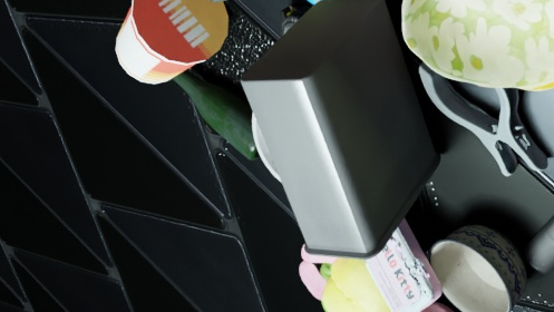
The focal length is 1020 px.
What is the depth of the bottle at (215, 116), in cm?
135.8
